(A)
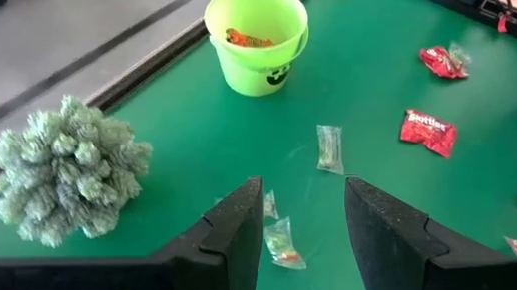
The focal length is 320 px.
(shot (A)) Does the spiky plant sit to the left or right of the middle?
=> left
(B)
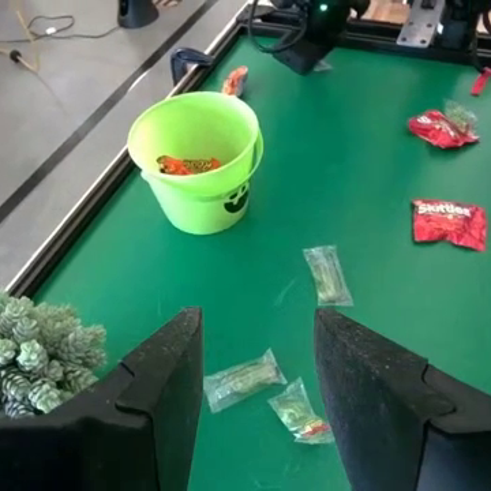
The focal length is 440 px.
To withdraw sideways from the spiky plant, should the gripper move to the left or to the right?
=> right
